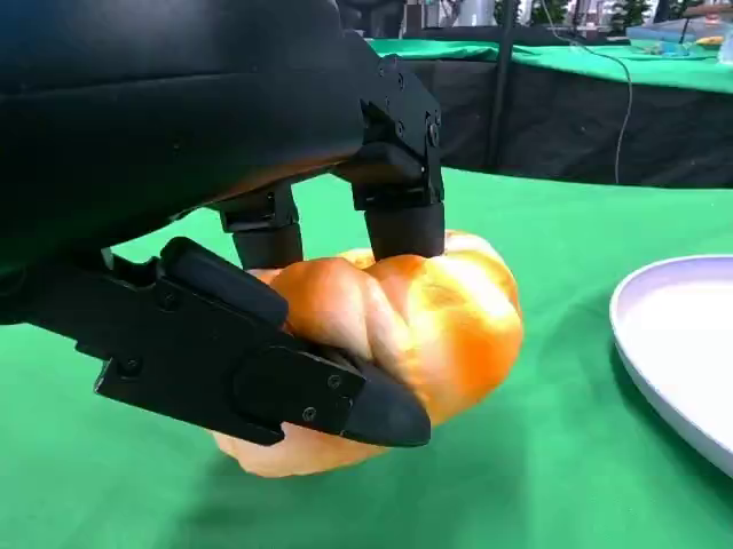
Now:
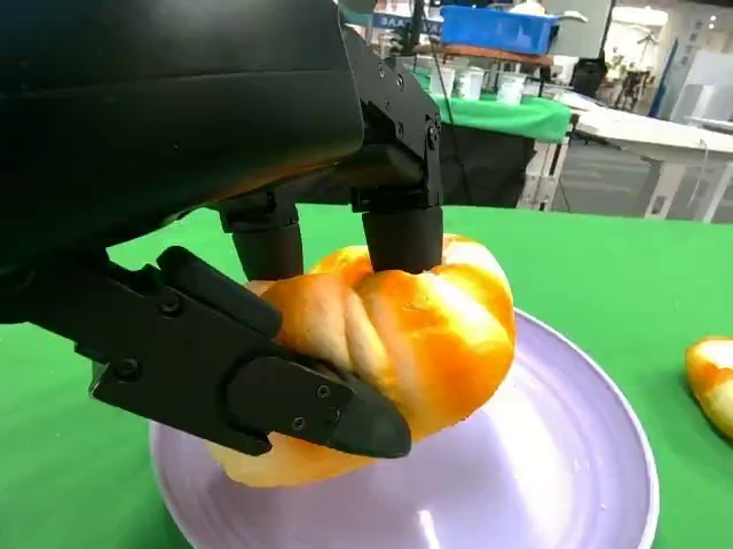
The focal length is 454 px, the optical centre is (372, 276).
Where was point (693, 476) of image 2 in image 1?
out of view
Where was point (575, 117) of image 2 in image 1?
out of view
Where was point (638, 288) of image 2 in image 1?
out of view
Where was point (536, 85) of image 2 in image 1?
out of view
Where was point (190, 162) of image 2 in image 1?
on the gripper
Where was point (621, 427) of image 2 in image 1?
out of view
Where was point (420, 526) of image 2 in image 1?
out of view
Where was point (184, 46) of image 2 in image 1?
on the gripper
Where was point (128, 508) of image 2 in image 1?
[607, 425]
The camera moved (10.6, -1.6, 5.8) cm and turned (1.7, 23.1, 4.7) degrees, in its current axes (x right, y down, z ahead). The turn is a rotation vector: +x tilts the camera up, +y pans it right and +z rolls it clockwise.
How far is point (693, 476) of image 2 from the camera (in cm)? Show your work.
In image 1: out of view, so can't triangulate
Estimated depth ≈ 19.2 cm
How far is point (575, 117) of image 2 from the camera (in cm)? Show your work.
In image 1: out of view, so can't triangulate
Estimated depth ≈ 93.9 cm
